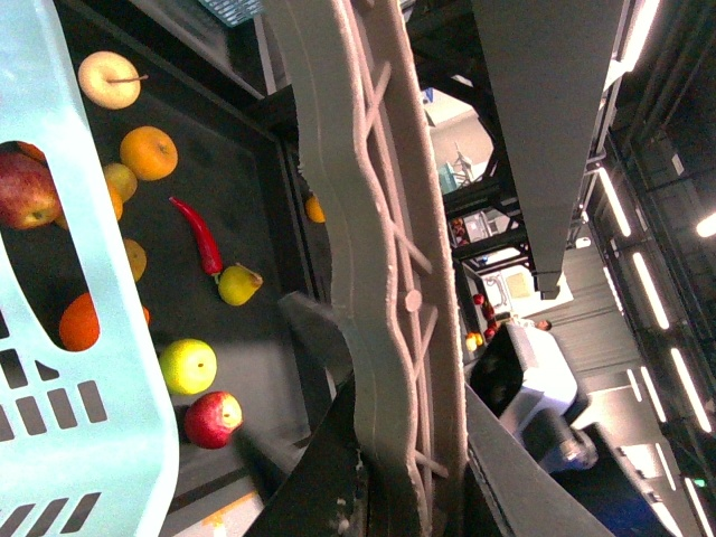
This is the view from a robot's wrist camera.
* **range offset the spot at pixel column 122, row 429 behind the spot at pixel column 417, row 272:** 16 cm.
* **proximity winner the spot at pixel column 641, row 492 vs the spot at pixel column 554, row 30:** The spot at pixel column 641, row 492.
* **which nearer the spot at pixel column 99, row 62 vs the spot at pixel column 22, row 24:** The spot at pixel column 22, row 24.
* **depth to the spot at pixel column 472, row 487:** 6 cm.
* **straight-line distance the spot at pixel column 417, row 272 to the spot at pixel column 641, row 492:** 17 cm.
